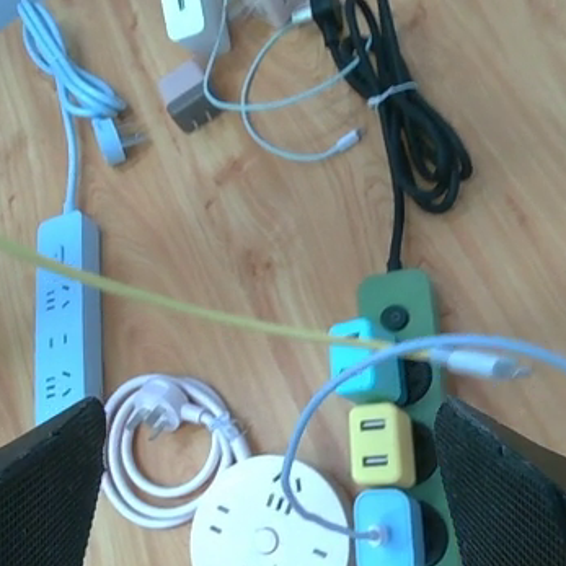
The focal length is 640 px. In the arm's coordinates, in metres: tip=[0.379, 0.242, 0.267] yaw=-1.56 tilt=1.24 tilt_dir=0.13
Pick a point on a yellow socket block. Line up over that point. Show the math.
Yellow socket block: at (379, 426)
Spot straight below the gripper: (394, 494)
Error right in the picture ≈ -0.006 m
Error up in the picture ≈ 0.033 m
Picture right, in the arm's axes = (cos(yaw), sin(yaw)) = (cos(-1.56), sin(-1.56)) = (0.011, -1.000)
Picture up, in the arm's axes = (-sin(yaw), cos(yaw)) = (1.000, 0.011)
Move = error right × picture right + error up × picture up = -0.006 × (0.011, -1.000) + 0.033 × (1.000, 0.011) = (0.033, 0.006) m
Target = tip + move = (0.379, 0.242) + (0.033, 0.006) = (0.412, 0.248) m
Length of the move = √(0.033² + 0.006²) = 0.034 m
Lined up already (within 0.02 m)? 0.034 ≥ 0.02, so no
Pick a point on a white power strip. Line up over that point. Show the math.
White power strip: at (67, 323)
Spot straight below the gripper: (394, 494)
Error right in the picture ≈ -0.244 m
Error up in the picture ≈ 0.137 m
Picture right, in the arm's axes = (cos(yaw), sin(yaw)) = (cos(-1.56), sin(-1.56)) = (0.011, -1.000)
Picture up, in the arm's axes = (-sin(yaw), cos(yaw)) = (1.000, 0.011)
Move = error right × picture right + error up × picture up = -0.244 × (0.011, -1.000) + 0.137 × (1.000, 0.011) = (0.134, 0.246) m
Target = tip + move = (0.379, 0.242) + (0.134, 0.246) = (0.513, 0.488) m
Length of the move = √(0.134² + 0.246²) = 0.280 m
Lined up already (within 0.02 m)? 0.280 ≥ 0.02, so no
